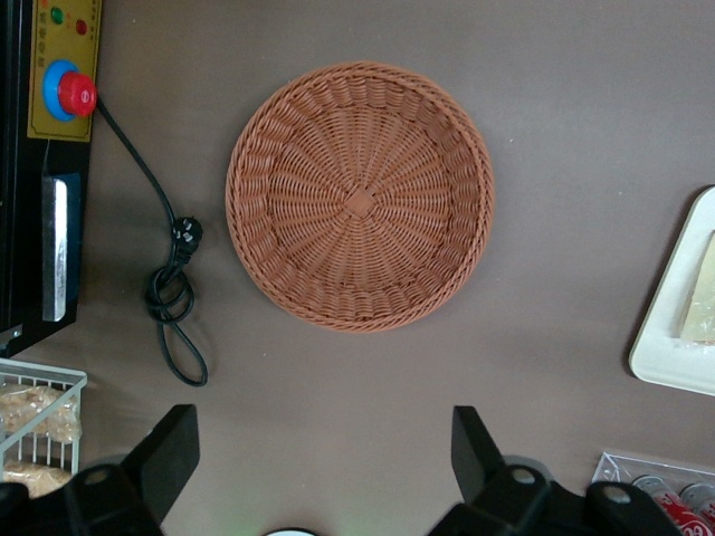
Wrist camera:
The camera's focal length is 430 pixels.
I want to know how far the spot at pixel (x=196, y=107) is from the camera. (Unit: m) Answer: approximately 0.502 m
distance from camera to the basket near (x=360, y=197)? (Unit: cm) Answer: approximately 51.5 cm
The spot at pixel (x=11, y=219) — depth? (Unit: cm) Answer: approximately 40.1 cm
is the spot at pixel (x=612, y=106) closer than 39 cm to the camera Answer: no
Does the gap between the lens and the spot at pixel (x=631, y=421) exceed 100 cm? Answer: no
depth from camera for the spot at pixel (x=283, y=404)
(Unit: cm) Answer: approximately 59.9 cm
